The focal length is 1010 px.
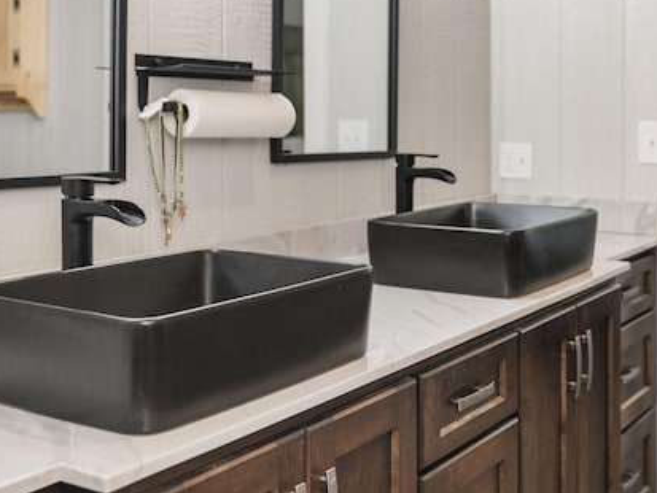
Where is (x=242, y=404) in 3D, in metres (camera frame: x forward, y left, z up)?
(1.21, 0.10, -0.19)

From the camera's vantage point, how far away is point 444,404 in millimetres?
1571

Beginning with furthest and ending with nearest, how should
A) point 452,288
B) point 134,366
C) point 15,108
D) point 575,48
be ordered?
point 575,48
point 452,288
point 15,108
point 134,366

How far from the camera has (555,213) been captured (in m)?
2.36

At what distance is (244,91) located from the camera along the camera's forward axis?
2065 millimetres

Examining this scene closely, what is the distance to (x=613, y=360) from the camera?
2.27m

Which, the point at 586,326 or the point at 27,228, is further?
the point at 586,326

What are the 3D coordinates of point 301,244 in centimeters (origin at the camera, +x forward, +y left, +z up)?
(220, 6, 0)

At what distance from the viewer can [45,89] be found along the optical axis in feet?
5.44

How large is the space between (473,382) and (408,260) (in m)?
0.43

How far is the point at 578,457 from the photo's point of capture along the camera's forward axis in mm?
2084

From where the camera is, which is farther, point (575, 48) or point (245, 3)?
point (575, 48)

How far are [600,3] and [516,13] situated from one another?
25 cm

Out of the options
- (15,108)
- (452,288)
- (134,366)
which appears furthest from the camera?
(452,288)

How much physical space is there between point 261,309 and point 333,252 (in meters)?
1.10

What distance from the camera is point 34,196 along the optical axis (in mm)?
1654

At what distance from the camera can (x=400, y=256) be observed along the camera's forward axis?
6.69 feet

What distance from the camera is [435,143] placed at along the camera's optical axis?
271 centimetres

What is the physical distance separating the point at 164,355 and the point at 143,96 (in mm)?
836

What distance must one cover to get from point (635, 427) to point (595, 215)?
667mm

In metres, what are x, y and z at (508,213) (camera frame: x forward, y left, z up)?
(2.52, -0.45, 0.08)

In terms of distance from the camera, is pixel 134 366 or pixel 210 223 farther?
pixel 210 223

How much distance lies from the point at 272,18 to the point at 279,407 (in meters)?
1.12
